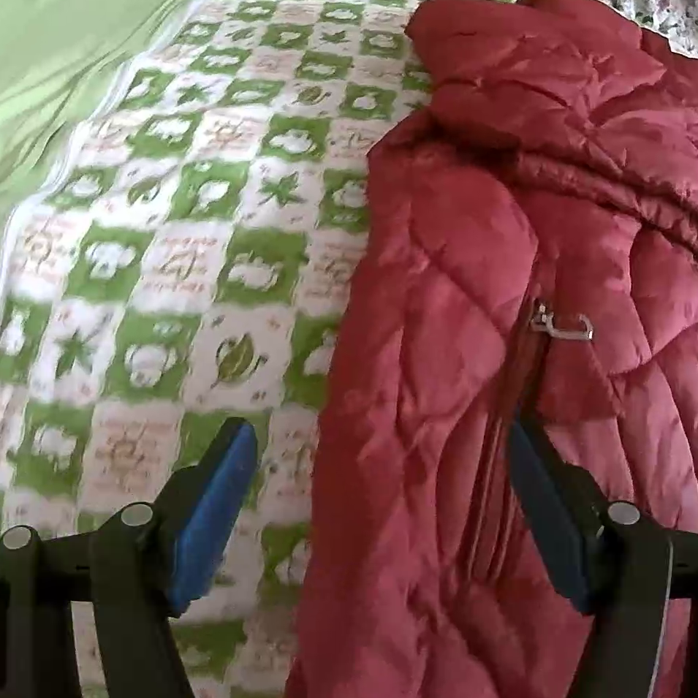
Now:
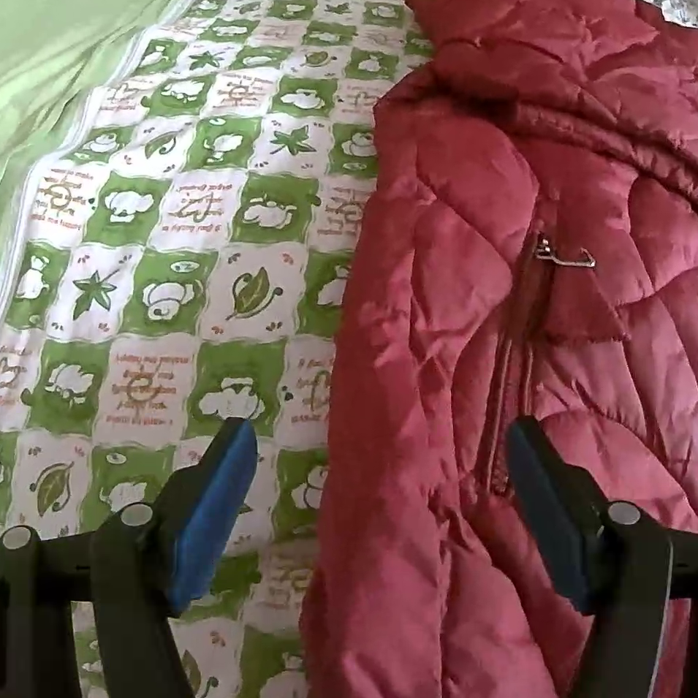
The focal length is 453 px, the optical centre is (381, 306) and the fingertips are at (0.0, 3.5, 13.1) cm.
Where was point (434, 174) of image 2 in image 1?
[428, 236]
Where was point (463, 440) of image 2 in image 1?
[446, 529]
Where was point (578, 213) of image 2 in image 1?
[578, 275]
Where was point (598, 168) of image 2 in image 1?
[600, 223]
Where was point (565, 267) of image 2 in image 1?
[561, 340]
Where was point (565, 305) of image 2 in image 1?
[558, 381]
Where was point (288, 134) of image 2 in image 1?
[277, 183]
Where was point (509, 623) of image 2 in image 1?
out of view
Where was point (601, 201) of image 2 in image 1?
[602, 260]
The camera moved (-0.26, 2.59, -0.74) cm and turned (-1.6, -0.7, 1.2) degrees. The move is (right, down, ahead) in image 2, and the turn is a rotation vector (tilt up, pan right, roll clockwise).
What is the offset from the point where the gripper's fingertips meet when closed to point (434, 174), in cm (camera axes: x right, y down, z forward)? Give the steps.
Match in image 1: (428, 236)
Lens distortion: too large to triangulate
Estimated depth ≈ 21.5 cm
Right of the camera ≈ 2.6 cm
Down from the camera ≈ -6.5 cm
From the fingertips = (right, down, depth) - fingertips = (2.6, -6.5, 21.5) - (0.0, 3.5, 13.1) = (2.6, -10.0, 8.4) cm
Between the fingers? no
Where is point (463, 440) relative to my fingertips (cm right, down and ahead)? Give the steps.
Match in image 1: (446, 529)
Lens distortion: too large to triangulate
Estimated depth ≈ 14.9 cm
Right of the camera ≈ 2.8 cm
Down from the camera ≈ 4.6 cm
From the fingertips = (right, down, depth) - fingertips = (2.8, 4.6, 14.9) - (0.0, 3.5, 13.1) = (2.8, 1.1, 1.8) cm
Between the fingers? maybe
